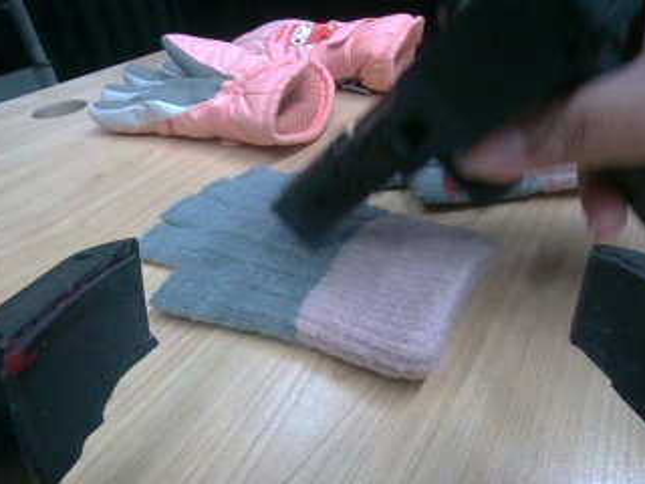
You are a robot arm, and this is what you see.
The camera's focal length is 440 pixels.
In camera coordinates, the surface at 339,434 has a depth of 13.7 cm.
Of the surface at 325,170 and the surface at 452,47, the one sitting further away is the surface at 325,170.
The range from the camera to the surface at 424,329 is 14.9 cm.
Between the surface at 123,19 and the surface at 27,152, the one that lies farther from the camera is the surface at 123,19.
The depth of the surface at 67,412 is 7.0 cm.
